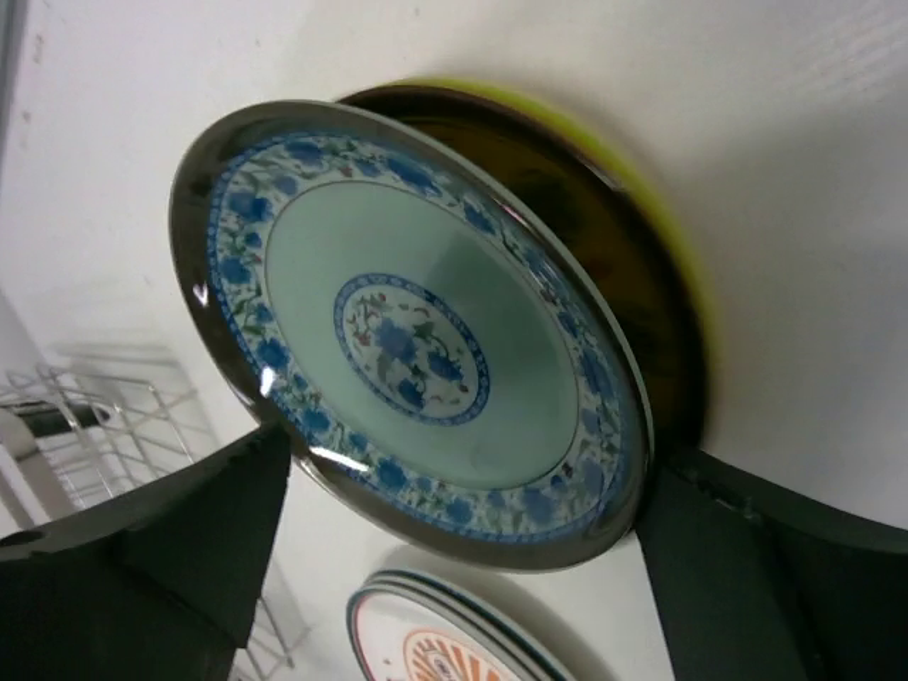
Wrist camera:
How far are the tips of the gripper jaws from the plate seen at column 582, row 185 in cm? Leave out the unit.
Answer: 7.0
